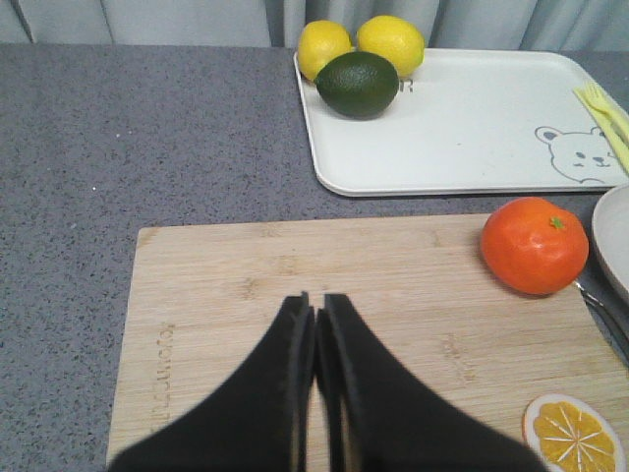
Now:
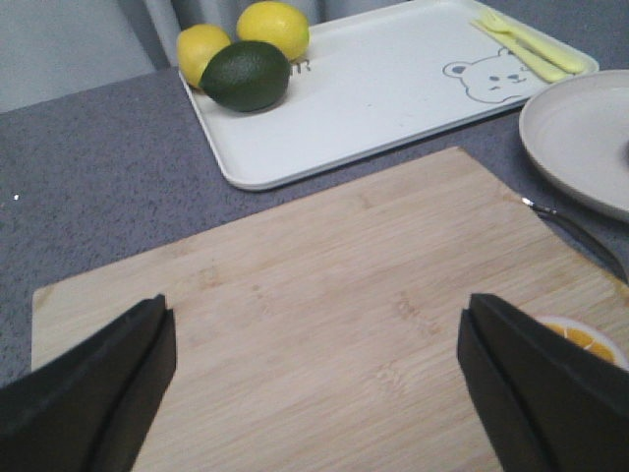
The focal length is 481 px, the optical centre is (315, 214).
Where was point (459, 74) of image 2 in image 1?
[549, 140]
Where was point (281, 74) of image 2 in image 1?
[390, 91]
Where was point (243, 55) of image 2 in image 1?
[363, 67]
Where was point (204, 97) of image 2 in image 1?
[311, 89]
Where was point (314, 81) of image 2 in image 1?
[415, 104]
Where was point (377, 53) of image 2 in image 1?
[478, 93]
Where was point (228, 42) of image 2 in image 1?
[350, 47]
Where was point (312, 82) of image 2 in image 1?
[412, 104]
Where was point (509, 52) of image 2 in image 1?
[601, 133]
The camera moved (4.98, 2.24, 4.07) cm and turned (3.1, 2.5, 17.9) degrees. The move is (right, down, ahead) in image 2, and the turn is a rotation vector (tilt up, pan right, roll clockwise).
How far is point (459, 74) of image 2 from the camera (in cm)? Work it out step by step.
In image 1: (549, 140)
Lens distortion: small
Corrected for the turn = (549, 140) rotated by (-3.1, -2.5, -17.9) degrees = (493, 104)
Parallax in x = 493 - 459 = 34 px
Pixels from centre = 493 - 315 = 178 px
Depth = (focal length * move right - pixels from centre * move ahead) / parallax = (481 * 4.98 - 178 * 4.07) / 34 = (2395.38 - 724.46) / 34 = 1670.92 / 34 = 49.1 cm
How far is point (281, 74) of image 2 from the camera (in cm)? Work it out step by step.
In image 1: (390, 91)
Lens distortion: small
Corrected for the turn = (390, 91) rotated by (-3.1, -2.5, -17.9) degrees = (331, 105)
Parallax in x = 331 - 281 = 50 px
Pixels from centre = 331 - 315 = 16 px
Depth = (focal length * move right - pixels from centre * move ahead) / parallax = (481 * 4.98 - 16 * 4.07) / 50 = (2395.38 - 65.12) / 50 = 2330.26 / 50 = 46.6 cm
